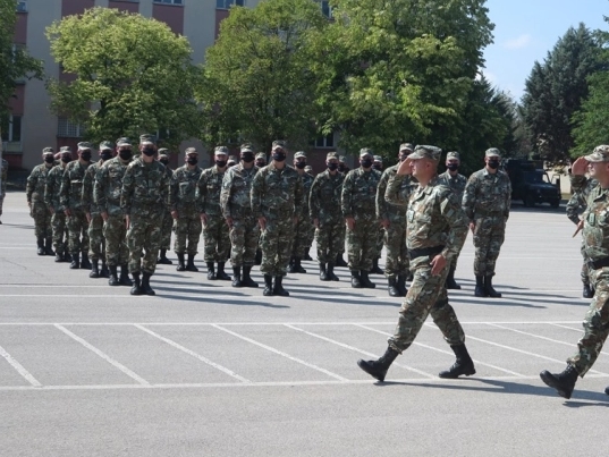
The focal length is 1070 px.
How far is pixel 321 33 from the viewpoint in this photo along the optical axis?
6426 cm

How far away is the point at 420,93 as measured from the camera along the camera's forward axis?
58827 millimetres

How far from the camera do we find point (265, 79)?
6279 centimetres

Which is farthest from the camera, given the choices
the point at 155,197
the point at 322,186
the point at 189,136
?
the point at 189,136

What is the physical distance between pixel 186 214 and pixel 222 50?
45.1m

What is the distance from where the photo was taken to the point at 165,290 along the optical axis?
15.2m

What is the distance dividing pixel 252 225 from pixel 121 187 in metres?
2.14

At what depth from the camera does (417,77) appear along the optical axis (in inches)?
2375

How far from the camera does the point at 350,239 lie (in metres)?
16.7

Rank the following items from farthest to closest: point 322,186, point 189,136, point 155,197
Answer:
point 189,136 > point 322,186 > point 155,197

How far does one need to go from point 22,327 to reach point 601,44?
67006 millimetres

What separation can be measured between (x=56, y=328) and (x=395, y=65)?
51.6m

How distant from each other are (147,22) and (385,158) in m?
15.6

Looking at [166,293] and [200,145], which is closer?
[166,293]

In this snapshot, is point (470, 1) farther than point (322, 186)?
Yes

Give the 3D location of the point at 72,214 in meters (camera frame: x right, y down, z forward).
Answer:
(-3.85, -0.23, 17.83)

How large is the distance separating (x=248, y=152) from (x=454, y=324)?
299 inches

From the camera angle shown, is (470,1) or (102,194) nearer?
(102,194)

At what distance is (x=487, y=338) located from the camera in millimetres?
11712

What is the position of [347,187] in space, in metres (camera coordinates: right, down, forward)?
(0.68, -0.65, 16.89)

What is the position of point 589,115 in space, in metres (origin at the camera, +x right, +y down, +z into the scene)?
(19.49, -7.77, 72.30)

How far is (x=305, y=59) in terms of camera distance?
211 feet

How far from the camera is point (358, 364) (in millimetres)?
8927
